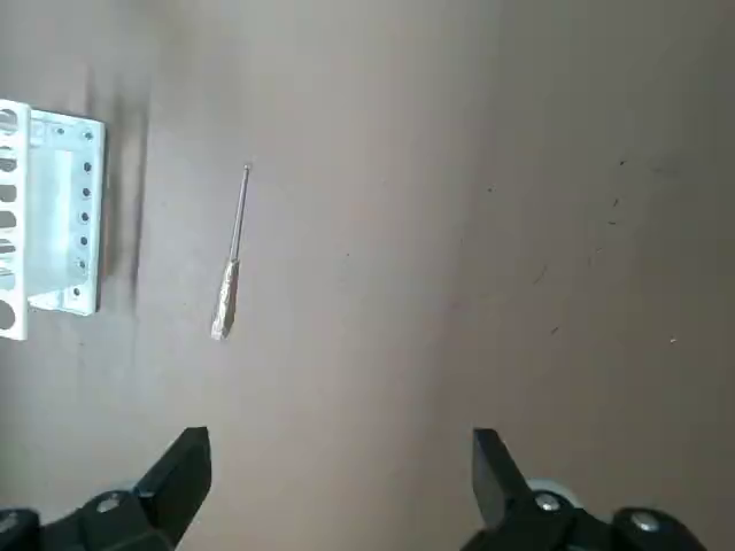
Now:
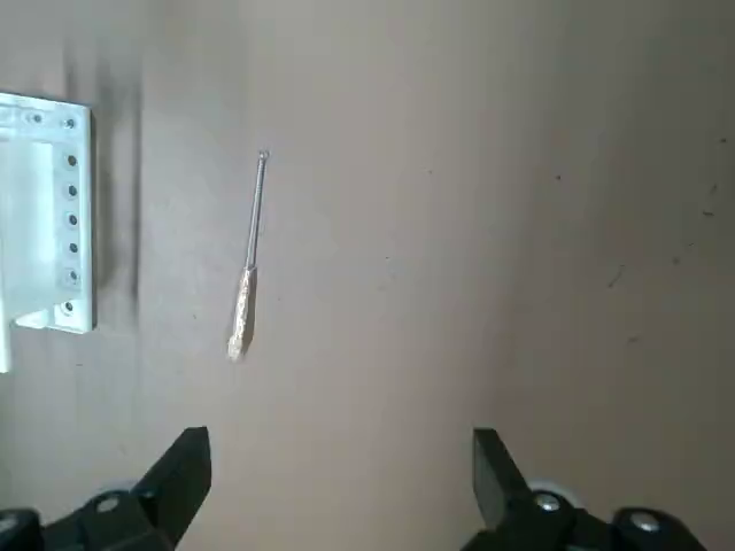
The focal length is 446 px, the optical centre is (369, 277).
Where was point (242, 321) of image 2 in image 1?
[225, 306]
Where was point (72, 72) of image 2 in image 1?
[92, 94]
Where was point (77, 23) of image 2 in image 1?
[99, 55]
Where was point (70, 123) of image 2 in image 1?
[88, 135]
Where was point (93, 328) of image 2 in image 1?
[96, 311]
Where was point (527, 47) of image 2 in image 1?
[464, 83]
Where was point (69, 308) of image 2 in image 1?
[76, 293]
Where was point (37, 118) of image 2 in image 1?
[61, 131]
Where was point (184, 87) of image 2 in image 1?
[184, 108]
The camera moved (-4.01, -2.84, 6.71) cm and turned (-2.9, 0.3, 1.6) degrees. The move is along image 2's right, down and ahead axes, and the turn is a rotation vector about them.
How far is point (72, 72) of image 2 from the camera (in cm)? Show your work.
Match in image 1: (92, 94)
Lens distortion: small
Without the rotation = (92, 94) rotated by (2.9, -0.3, -1.6) degrees = (77, 75)
Parallax in x = 77 − 72 = 5 px, too small to triangulate
Depth by eye ≈ 39.3 cm
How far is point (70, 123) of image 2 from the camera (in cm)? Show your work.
Match in image 1: (88, 135)
Lens distortion: small
Without the rotation = (88, 135) rotated by (2.9, -0.3, -1.6) degrees = (76, 117)
Parallax in x = 76 − 70 = 6 px, too small to triangulate
Depth by eye ≈ 39.8 cm
